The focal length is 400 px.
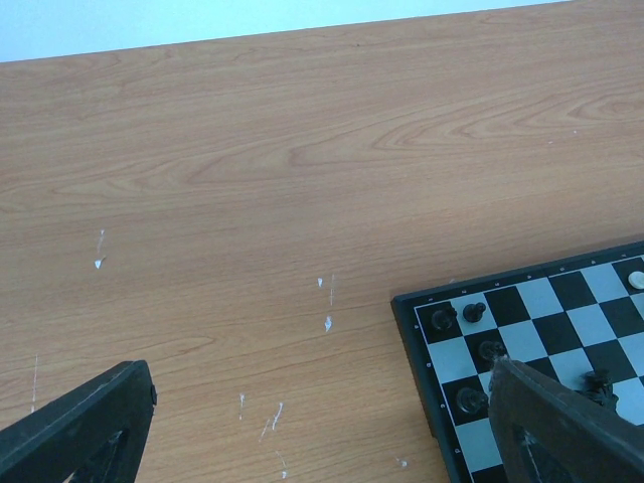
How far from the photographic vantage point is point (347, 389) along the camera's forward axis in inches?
12.65

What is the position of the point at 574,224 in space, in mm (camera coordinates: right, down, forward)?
(257, -19, 392)

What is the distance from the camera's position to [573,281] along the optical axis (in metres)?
0.349

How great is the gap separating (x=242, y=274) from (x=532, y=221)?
29.1 centimetres

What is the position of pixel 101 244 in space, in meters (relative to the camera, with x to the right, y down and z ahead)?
(-0.205, 0.001, 0.370)

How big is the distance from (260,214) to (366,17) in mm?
316

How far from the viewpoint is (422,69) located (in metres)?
0.478

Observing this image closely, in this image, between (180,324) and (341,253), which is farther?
(341,253)

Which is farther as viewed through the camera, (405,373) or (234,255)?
(234,255)

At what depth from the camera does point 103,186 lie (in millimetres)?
396

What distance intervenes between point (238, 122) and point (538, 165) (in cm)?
33.0

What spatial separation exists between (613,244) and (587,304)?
8.9cm

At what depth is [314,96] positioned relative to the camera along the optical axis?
0.455 m

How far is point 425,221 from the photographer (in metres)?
0.389

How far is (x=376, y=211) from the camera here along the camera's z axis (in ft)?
1.286

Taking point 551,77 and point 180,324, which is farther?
point 551,77

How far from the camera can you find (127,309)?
13.54 inches

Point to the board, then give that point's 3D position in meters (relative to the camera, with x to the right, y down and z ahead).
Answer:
[523, 332], at (0.173, 0.075, 0.328)
